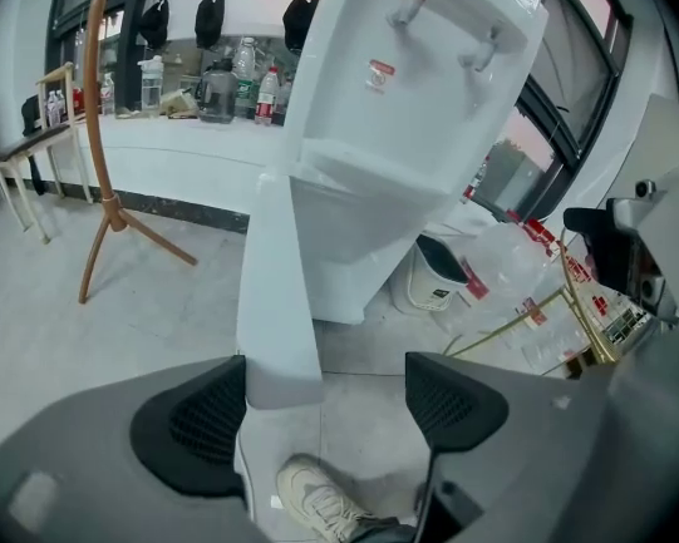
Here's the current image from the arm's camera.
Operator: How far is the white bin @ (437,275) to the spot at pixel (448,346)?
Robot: 33.0 centimeters
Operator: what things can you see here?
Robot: there's a white water dispenser, some bottles on a ledge, a small bin, a chair, a wooden stand, dark caps hanging up and a light-colored shoe.
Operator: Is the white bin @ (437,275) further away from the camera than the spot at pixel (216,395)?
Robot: yes
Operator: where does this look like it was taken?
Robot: indoors, on a pale floor near windows
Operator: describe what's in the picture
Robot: a gripper with two black-padded jaws is pointed at a white water dispenser in a room with windows, with bottles on a ledge behind it and someone's shoe on the floor below.
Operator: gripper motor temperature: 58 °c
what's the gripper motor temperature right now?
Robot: 58 °c
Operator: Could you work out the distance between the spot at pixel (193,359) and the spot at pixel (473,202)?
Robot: 133.7 centimeters
